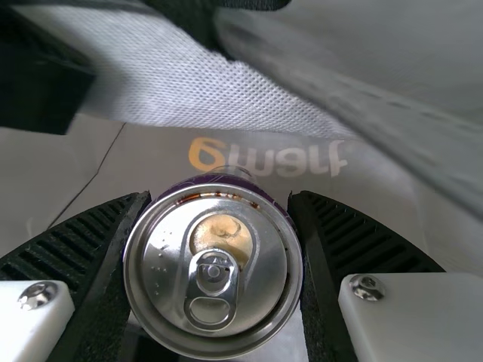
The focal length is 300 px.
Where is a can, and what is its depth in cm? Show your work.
Pixel: (213, 256)
Endpoints: (146, 330), (279, 206)
Span in pixels = sqrt((279 - 146)^2 + (330 - 206)^2) = 182 px
Real span ≈ 5.4 cm
Distance = focal length * real span / span in pixels = 300 * 5.4 / 182 = 8.9 cm
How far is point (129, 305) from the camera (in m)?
0.088
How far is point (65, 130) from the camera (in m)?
0.087
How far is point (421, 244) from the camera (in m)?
0.219
